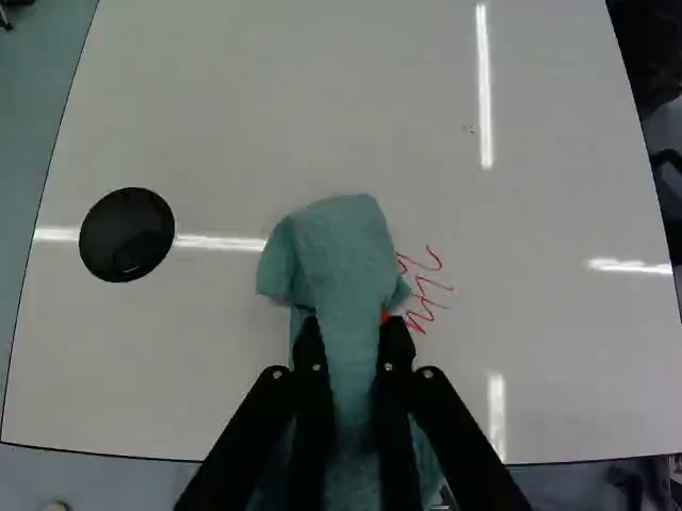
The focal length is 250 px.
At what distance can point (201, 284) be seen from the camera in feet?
0.666

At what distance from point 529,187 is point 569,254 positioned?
0.229 feet

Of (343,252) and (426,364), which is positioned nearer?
(343,252)

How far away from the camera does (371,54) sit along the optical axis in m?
0.249

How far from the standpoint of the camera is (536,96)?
253mm

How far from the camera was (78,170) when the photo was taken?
21.7 cm

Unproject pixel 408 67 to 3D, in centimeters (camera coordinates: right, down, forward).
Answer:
(5.7, -19.5, 24.9)

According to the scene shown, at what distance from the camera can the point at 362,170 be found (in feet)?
0.744

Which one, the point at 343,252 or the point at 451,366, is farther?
the point at 451,366

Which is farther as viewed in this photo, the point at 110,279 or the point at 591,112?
the point at 591,112

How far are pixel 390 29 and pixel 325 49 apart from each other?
7.1 centimetres

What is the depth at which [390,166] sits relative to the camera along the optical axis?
9.03 inches

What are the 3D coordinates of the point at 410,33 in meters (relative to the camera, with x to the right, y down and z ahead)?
(0.061, -0.237, 0.256)

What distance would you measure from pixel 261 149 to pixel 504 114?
23.5 centimetres

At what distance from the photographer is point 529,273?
8.59 inches

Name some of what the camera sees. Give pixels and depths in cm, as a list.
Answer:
- red scribble (426,289): 20.9 cm
- black disc (126,235): 20.8 cm
- green towel (341,245): 17.2 cm

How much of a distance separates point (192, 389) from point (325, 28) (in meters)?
0.350

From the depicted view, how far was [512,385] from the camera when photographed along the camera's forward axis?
197mm
